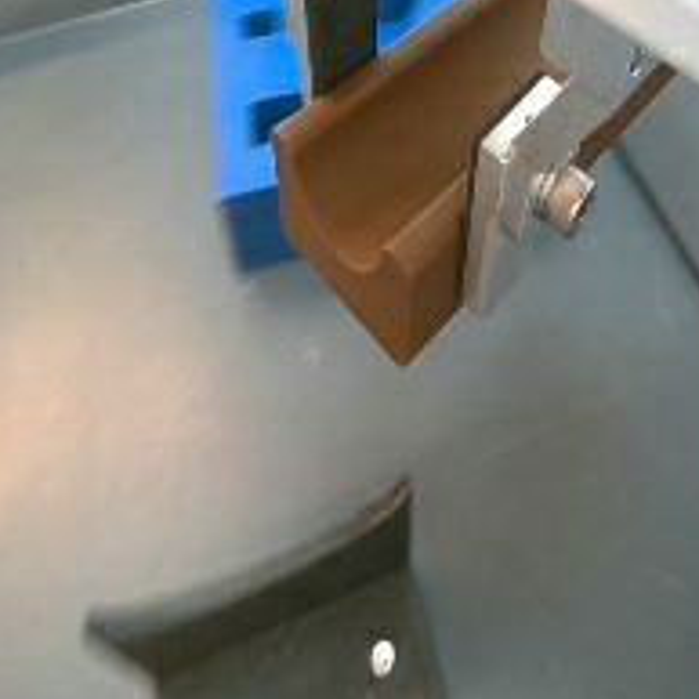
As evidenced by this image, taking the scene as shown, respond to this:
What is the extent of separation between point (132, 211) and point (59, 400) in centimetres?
10.8

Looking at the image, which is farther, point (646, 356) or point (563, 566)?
point (646, 356)

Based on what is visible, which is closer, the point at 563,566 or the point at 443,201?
the point at 443,201

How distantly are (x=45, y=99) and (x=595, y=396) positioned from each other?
42.6cm

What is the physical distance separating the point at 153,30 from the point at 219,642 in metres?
0.380

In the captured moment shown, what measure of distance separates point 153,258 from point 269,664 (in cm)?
20.5

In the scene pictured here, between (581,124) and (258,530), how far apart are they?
0.755 ft

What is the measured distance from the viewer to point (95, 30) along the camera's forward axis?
473 mm

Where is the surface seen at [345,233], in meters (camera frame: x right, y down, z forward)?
(-0.001, -0.022, 0.142)

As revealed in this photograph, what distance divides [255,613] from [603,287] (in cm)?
24.0

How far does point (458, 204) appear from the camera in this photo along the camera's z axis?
12.5 cm

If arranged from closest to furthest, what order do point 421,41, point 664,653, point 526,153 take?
point 526,153 < point 421,41 < point 664,653

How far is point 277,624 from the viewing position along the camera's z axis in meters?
0.259

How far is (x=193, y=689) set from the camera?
255 mm

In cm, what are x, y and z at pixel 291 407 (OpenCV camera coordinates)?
(-3.1, 2.4, 31.6)

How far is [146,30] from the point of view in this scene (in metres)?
0.469

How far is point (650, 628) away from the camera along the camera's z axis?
0.255m

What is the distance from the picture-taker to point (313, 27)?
13.7 cm

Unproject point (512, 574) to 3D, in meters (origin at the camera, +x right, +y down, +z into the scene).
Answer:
(0.078, 0.081, 0.270)

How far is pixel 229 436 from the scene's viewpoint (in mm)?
311

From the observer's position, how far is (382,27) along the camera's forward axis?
1.212 ft

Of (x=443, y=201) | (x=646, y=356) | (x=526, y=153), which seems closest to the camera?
(x=526, y=153)

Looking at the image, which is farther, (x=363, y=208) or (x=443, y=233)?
(x=363, y=208)
